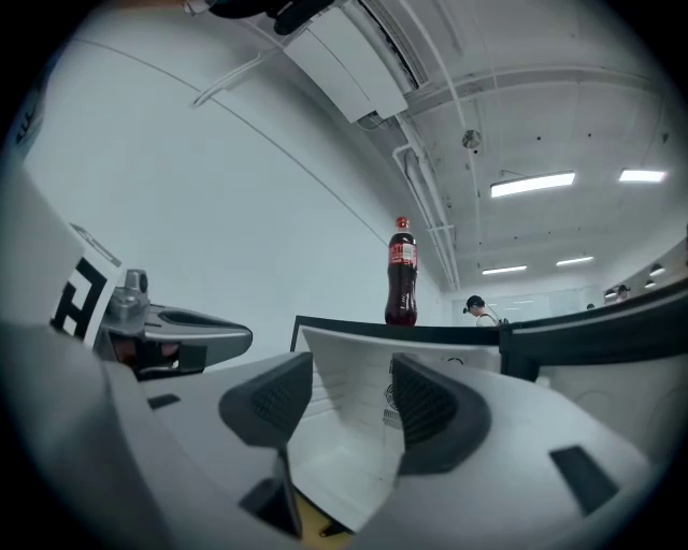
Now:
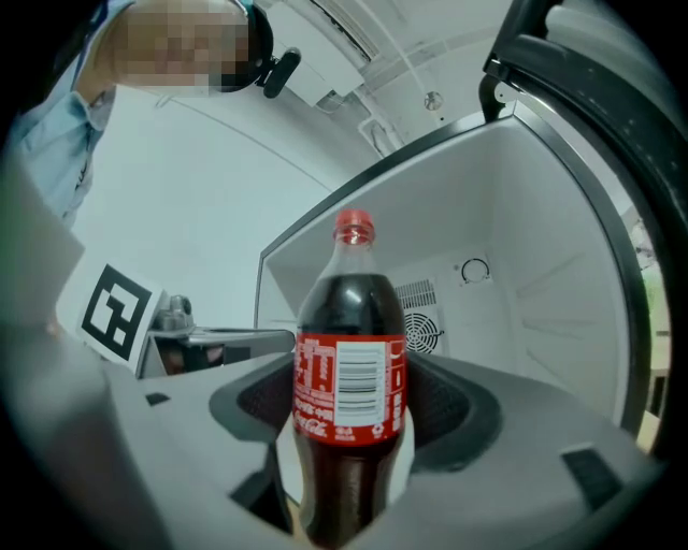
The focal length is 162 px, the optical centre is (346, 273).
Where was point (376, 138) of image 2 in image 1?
[408, 164]
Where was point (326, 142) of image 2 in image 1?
[359, 160]
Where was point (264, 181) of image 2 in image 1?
[296, 204]
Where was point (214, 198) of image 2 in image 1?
[248, 220]
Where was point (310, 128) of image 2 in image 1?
[346, 144]
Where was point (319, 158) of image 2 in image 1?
[350, 179]
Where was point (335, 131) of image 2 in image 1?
[370, 149]
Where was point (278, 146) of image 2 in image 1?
[314, 165]
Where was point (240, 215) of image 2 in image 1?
[270, 240]
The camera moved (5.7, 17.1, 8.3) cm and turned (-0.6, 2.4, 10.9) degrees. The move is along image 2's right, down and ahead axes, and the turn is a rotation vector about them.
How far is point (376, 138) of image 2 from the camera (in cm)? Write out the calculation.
Match in image 1: (408, 164)
Lens distortion: too large to triangulate
Depth ≈ 139.0 cm
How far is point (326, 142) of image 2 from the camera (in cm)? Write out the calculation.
Match in image 1: (359, 160)
Lens distortion: too large to triangulate
Depth ≈ 148.0 cm
